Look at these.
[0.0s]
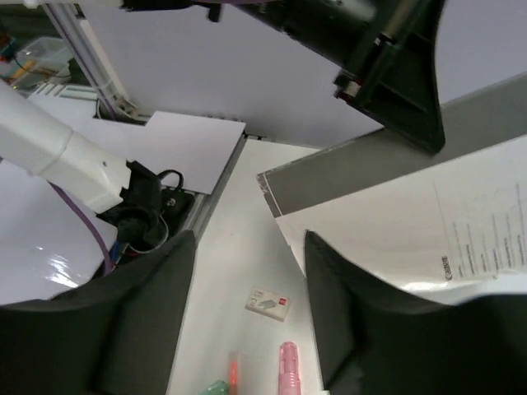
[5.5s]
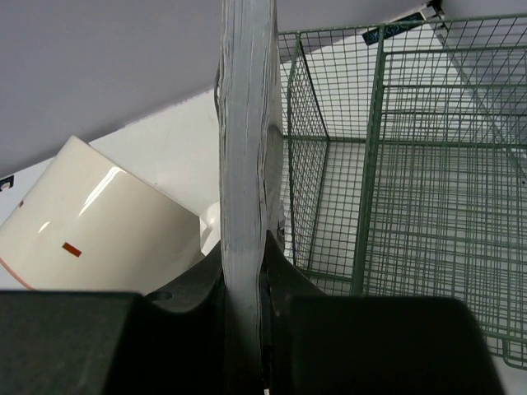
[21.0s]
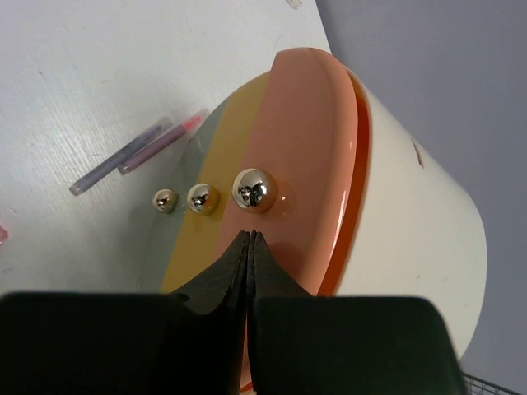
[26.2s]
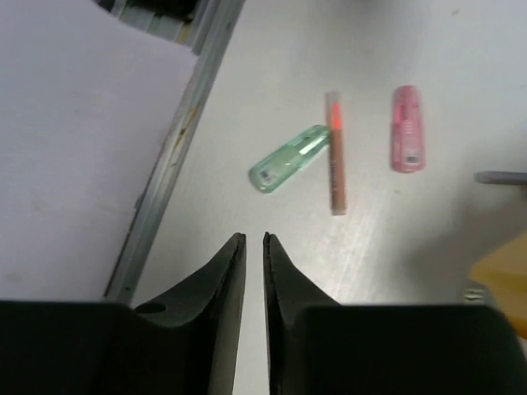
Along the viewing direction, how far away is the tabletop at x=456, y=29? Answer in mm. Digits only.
371
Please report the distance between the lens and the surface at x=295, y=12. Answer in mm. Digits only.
369
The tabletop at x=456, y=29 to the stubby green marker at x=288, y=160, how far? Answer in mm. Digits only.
224
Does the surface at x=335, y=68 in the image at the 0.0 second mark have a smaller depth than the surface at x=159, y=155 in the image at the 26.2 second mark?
No
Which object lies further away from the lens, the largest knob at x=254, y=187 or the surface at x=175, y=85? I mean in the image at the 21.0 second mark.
surface at x=175, y=85
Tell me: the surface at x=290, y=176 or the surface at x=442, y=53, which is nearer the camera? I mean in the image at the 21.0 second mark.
surface at x=290, y=176
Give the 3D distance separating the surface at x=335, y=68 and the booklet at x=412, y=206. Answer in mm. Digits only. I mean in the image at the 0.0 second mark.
336
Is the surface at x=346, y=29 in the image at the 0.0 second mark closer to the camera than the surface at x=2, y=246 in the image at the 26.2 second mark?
Yes
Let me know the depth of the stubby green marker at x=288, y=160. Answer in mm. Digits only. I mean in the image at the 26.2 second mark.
344
